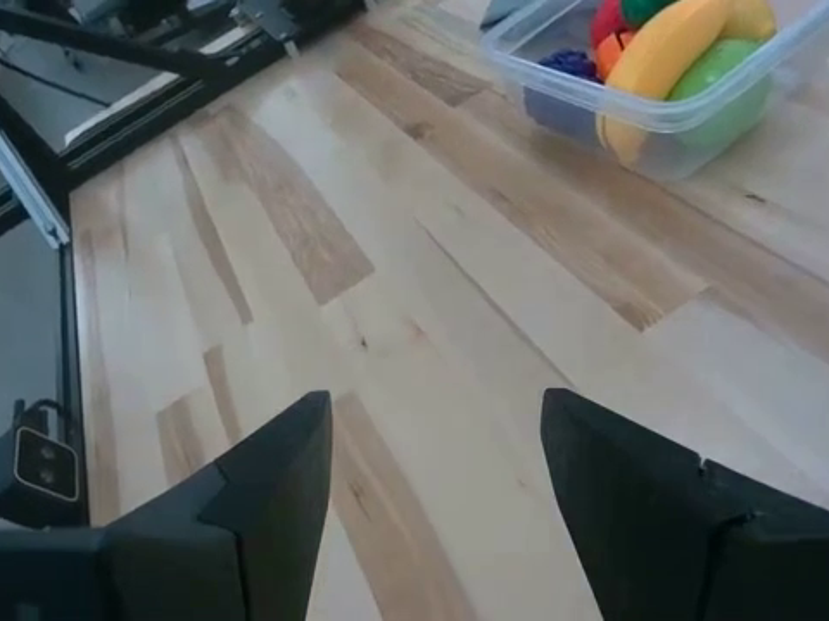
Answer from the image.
- How far left or right, up or down, and forward or back must the fingertips move to reach the banana at [677, 35], in m? Return JSON. Positive means right and down and forward.
- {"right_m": 0.148, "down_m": -0.092, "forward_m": 0.242}
